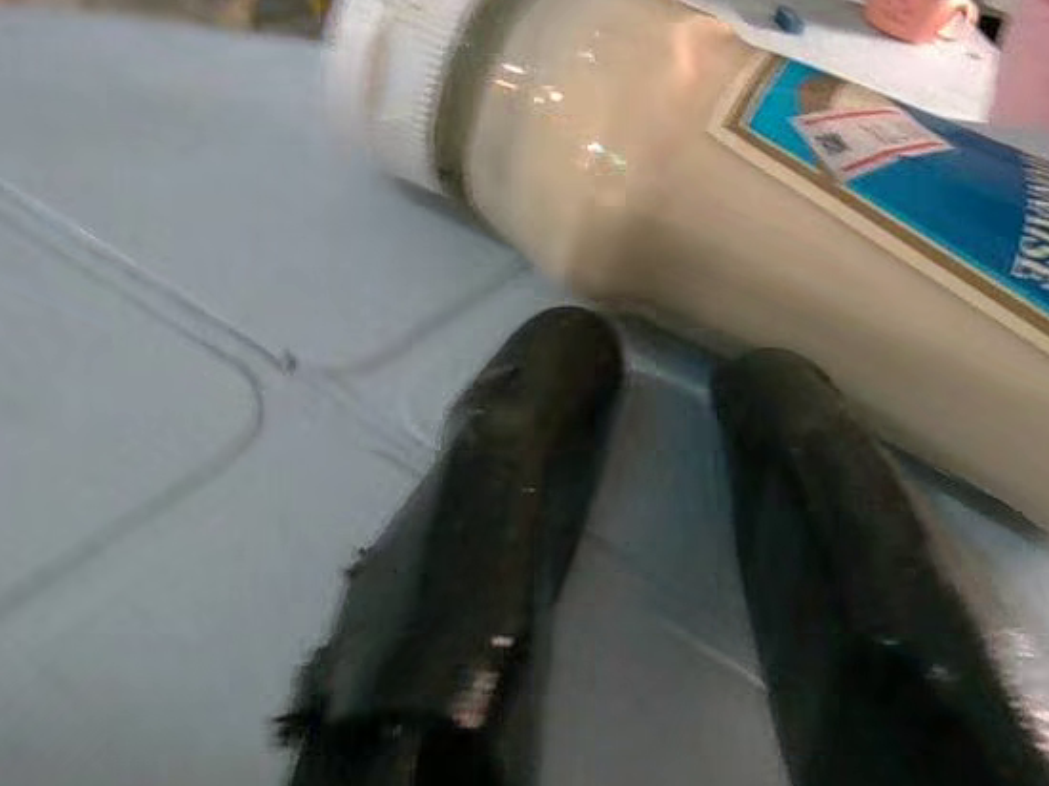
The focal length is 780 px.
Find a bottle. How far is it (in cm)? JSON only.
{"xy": [1000, 306], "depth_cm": 9.4}
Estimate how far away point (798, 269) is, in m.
0.098
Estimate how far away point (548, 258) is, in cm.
10.4
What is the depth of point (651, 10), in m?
0.104
